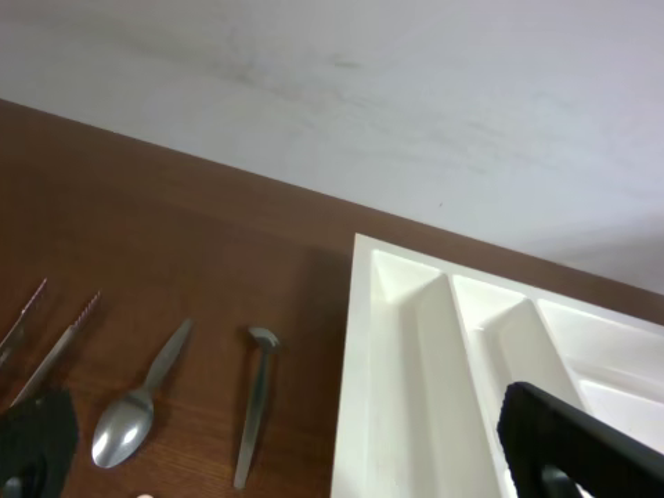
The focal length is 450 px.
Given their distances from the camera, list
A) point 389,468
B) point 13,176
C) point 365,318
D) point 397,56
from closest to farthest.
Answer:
point 389,468, point 365,318, point 13,176, point 397,56

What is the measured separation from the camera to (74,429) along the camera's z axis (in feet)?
0.300

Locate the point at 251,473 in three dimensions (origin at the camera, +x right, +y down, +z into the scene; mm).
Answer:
(-47, 131, 256)

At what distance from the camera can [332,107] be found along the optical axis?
0.571 m

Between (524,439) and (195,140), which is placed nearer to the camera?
(524,439)

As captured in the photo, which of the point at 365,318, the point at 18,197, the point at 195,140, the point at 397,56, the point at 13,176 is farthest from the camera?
the point at 195,140

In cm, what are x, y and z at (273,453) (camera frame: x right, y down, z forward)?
(-3.6, 12.5, 27.2)

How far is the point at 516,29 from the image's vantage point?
1.708 ft

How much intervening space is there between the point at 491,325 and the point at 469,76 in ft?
0.966

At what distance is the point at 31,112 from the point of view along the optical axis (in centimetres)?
57.4

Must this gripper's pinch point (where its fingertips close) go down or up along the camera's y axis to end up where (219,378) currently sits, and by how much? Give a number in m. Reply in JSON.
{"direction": "down", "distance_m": 0.056}

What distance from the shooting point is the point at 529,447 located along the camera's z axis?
89 millimetres

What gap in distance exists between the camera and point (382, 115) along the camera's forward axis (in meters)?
0.572

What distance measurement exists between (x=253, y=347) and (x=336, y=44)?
38.0 centimetres

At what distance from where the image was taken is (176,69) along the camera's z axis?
558mm

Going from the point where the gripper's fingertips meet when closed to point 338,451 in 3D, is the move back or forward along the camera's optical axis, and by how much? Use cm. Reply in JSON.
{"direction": "forward", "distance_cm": 13.3}

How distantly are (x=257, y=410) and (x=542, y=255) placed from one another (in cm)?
50.4

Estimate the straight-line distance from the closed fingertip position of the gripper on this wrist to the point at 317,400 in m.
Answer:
0.236

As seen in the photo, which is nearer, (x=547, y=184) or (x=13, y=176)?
(x=13, y=176)

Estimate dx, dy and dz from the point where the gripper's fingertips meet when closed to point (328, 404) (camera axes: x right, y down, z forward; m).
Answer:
(0.006, 0.076, 0.223)

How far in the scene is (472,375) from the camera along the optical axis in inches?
12.49

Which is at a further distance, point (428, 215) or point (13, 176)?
point (428, 215)

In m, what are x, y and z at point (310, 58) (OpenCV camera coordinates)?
(-0.027, -0.231, 0.545)

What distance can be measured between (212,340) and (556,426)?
0.289 meters

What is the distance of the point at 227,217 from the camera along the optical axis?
0.496 meters

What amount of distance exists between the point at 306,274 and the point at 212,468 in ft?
0.733

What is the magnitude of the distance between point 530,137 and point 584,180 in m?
0.093
